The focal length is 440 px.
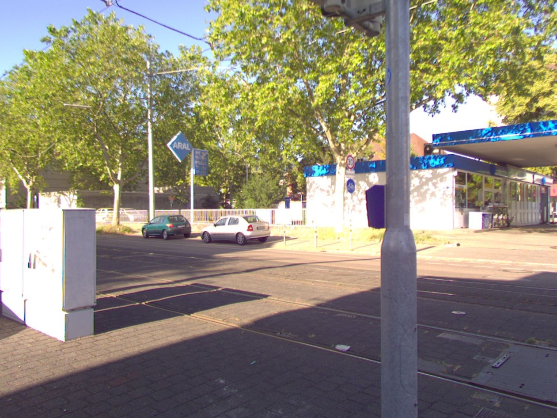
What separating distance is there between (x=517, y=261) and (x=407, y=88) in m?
13.6

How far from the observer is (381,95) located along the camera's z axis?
1.86m

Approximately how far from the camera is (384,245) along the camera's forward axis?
18.5 meters

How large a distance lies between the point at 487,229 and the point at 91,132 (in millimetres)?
29906

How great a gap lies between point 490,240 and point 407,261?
22.5 feet

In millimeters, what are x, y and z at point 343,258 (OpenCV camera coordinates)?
(2151, 1579, 14543)

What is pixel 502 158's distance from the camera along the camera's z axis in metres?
28.5

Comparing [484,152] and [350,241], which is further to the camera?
[484,152]

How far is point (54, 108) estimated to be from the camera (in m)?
28.4

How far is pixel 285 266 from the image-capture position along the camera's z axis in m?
11.0

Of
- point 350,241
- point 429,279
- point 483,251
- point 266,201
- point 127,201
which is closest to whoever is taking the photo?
point 429,279

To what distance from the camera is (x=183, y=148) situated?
3087 centimetres

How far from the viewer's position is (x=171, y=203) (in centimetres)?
5081

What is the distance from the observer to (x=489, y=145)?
2291 cm

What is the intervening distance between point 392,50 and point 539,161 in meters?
33.9

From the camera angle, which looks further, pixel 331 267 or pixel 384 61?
pixel 331 267

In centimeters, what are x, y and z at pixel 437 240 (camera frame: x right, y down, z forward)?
(654, 125, 1809)

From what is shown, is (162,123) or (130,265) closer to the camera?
(130,265)

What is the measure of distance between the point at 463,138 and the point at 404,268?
13543 mm

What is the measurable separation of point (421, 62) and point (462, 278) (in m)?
7.90

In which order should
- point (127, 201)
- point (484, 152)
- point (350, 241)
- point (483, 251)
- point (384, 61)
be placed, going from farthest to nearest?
point (127, 201)
point (484, 152)
point (350, 241)
point (483, 251)
point (384, 61)

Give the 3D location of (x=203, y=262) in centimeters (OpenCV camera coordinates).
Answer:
(-205, 143, 1210)

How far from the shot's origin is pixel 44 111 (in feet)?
108
